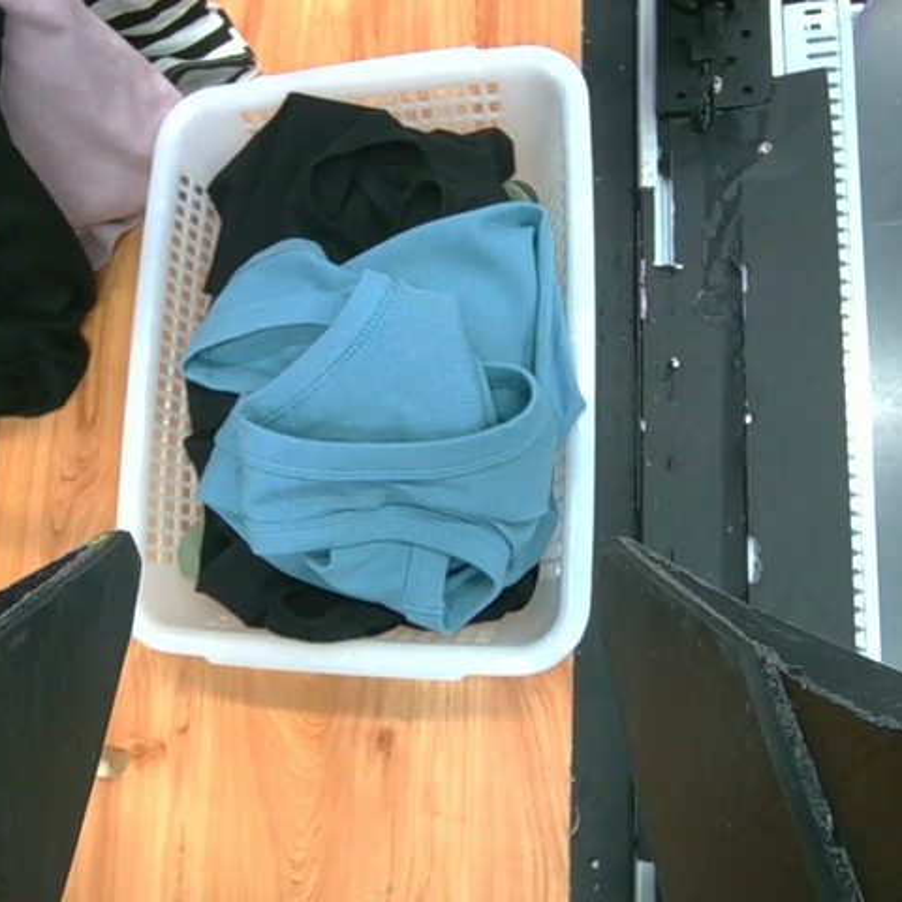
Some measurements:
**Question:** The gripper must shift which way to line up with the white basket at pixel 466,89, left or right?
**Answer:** Right for the white basket at pixel 466,89.

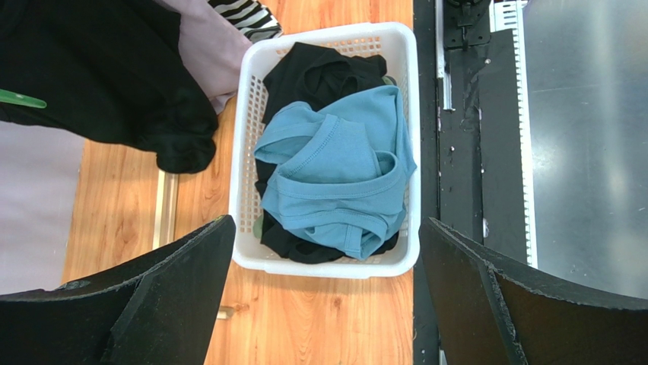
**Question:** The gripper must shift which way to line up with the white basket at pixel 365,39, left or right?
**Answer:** Right for the white basket at pixel 365,39.

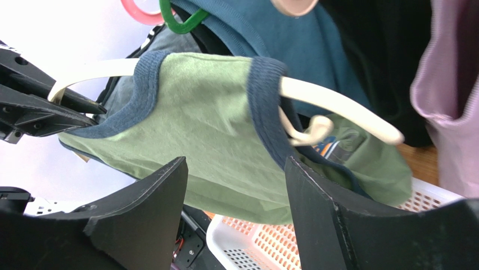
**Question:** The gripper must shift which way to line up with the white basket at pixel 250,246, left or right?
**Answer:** Right for the white basket at pixel 250,246.

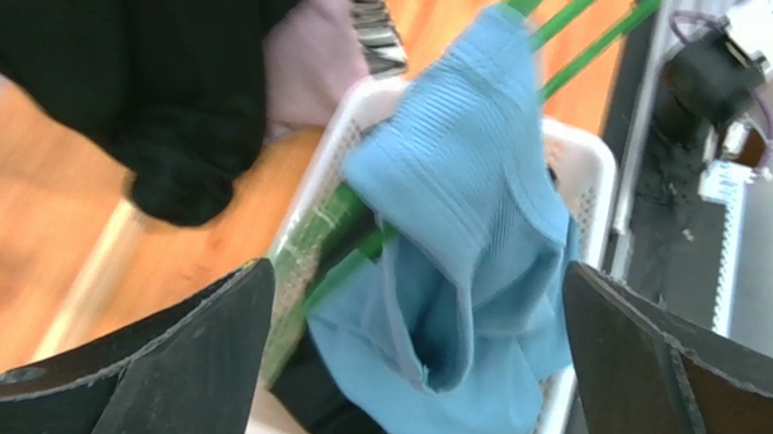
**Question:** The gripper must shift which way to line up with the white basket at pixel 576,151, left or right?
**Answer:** Right for the white basket at pixel 576,151.

